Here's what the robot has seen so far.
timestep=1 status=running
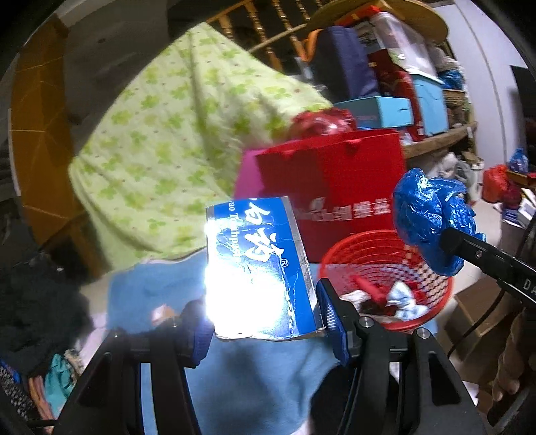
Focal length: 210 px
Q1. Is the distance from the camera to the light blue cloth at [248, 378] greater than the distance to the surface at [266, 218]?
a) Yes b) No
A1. a)

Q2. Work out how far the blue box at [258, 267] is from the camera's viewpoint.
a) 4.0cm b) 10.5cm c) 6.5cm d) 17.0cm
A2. b)

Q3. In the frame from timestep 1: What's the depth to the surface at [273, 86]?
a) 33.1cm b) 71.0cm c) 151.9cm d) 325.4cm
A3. b)

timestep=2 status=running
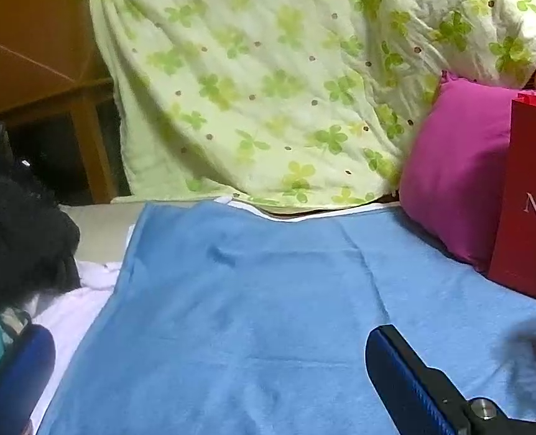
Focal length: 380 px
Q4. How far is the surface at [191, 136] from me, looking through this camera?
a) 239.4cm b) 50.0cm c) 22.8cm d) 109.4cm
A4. d)

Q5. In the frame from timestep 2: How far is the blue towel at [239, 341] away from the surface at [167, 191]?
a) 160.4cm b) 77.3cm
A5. b)

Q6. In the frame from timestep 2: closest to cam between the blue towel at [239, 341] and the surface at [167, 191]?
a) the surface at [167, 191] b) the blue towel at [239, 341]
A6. b)

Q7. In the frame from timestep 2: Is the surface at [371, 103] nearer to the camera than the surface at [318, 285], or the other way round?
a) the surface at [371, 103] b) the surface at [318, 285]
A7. b)

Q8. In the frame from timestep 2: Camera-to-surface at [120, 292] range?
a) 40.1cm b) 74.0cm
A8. b)

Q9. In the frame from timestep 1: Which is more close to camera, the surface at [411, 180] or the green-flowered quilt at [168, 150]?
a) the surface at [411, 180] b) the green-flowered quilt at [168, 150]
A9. a)

